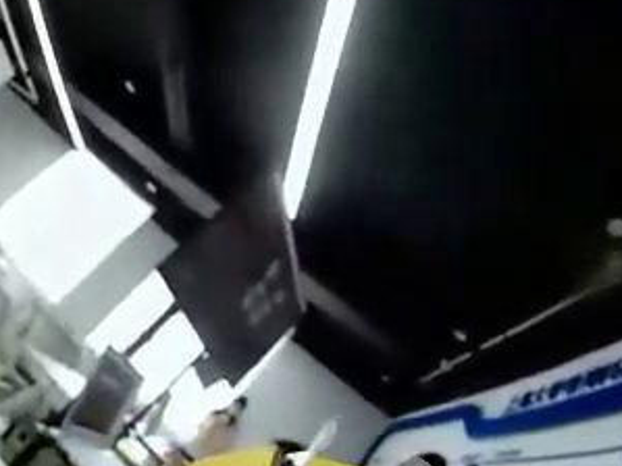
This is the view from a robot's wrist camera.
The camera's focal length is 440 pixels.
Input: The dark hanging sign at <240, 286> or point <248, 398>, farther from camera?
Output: Of the dark hanging sign at <240, 286> and point <248, 398>, the one sitting further away is point <248, 398>.
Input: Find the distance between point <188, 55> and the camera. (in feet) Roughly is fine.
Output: As far as I can tell, point <188, 55> is 9 ft from the camera.
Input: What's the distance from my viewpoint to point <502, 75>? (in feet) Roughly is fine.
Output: The distance from the camera to point <502, 75> comes out to 6 ft.
